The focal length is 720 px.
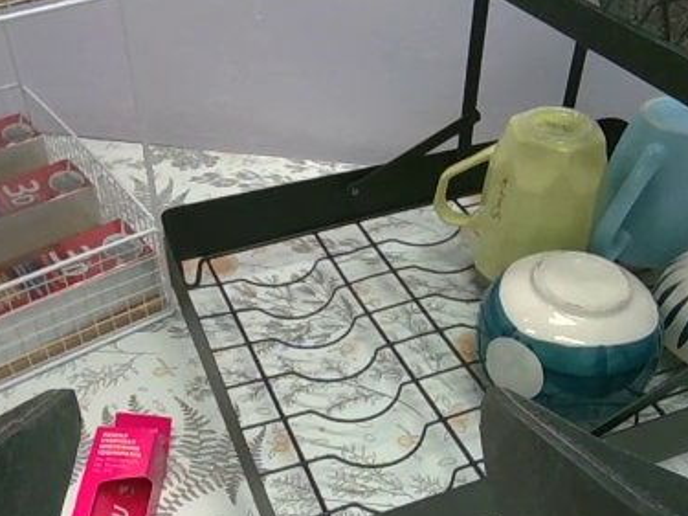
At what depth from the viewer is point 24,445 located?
113 mm

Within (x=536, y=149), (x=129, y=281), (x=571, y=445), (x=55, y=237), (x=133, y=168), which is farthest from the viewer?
(x=133, y=168)

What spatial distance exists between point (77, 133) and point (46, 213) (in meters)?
0.260

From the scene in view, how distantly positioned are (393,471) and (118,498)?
0.163 meters

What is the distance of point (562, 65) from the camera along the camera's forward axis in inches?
25.96

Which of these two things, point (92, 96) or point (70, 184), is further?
point (92, 96)

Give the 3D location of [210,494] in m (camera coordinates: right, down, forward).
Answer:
(-0.080, 0.142, 0.418)

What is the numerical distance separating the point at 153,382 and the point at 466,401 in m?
0.213

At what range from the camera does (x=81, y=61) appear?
746 mm

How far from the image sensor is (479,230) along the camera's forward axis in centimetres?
53.8

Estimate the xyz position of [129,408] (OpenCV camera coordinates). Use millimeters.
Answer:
(-144, 101, 469)

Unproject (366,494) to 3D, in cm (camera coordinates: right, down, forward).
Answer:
(1.3, 14.0, 41.9)

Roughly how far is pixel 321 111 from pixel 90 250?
0.957 feet

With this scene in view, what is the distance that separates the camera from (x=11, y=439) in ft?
0.354

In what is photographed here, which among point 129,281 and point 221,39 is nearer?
point 129,281

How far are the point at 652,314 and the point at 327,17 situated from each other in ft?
1.284

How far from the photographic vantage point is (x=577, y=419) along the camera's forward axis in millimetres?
439

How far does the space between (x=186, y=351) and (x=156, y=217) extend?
98 mm

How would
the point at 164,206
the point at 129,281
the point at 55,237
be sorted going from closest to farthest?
the point at 129,281
the point at 55,237
the point at 164,206

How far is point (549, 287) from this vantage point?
1.437ft

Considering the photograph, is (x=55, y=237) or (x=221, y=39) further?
(x=221, y=39)

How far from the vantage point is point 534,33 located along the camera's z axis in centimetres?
65.0

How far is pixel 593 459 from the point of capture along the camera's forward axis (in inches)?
4.00
